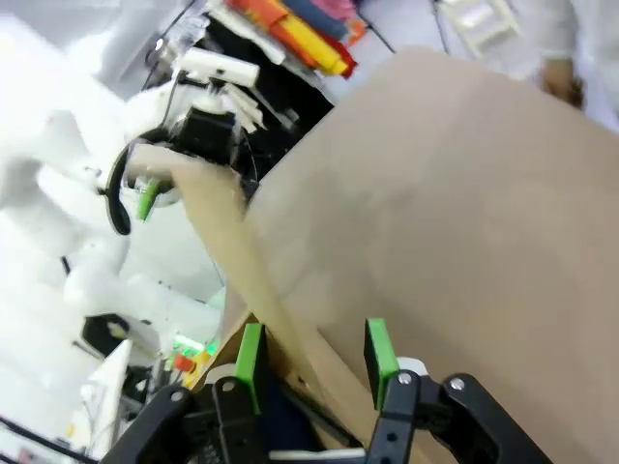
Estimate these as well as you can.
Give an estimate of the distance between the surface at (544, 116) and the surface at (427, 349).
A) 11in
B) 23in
A
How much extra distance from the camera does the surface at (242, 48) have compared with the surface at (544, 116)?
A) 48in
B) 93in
A
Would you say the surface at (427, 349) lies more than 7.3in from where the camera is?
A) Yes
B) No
A
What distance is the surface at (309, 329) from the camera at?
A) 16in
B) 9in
A
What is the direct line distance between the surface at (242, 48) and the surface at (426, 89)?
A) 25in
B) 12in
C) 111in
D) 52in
D
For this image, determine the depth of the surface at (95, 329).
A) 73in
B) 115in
A
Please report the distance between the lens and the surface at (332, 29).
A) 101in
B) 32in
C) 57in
C
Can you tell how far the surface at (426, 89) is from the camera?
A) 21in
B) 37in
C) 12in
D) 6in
A
